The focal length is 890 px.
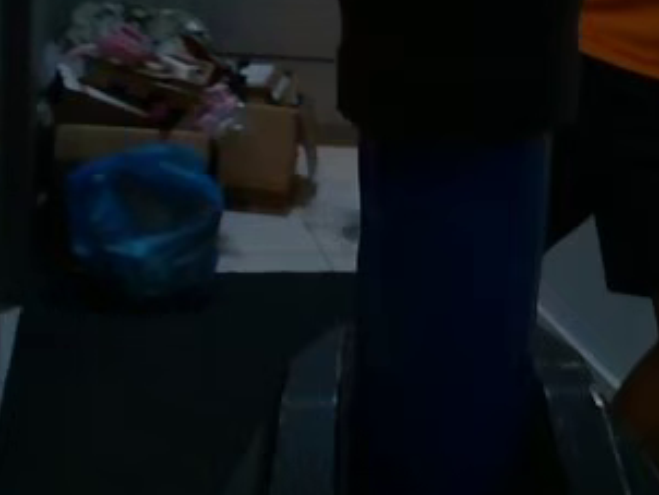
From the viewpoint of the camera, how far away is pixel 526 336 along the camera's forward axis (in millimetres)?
79

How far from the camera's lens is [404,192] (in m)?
0.072

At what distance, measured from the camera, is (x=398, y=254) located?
2.92 inches

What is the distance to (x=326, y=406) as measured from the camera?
0.273 feet

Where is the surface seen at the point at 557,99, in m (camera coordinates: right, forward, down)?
(0.018, 0.069, -0.012)

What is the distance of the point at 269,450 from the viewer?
79 millimetres

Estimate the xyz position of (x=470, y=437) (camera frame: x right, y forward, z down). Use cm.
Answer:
(1.2, 8.1, 1.7)

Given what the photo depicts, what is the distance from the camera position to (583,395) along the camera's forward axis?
83 mm

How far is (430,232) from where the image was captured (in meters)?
0.071

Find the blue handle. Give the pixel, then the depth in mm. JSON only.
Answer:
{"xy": [446, 382], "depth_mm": 78}

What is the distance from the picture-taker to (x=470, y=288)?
0.074m
